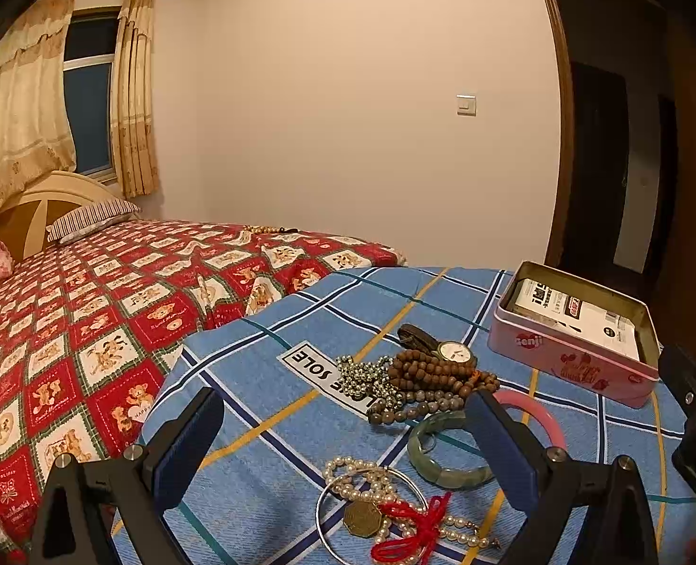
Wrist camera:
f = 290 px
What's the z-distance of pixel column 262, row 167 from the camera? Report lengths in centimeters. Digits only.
172.7
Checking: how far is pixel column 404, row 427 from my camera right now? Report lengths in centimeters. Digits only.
18.6
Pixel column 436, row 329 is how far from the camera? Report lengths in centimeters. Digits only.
29.0
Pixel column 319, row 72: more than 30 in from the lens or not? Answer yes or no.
yes
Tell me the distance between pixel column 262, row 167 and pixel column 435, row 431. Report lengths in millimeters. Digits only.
1870
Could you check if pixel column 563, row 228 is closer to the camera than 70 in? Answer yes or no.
yes
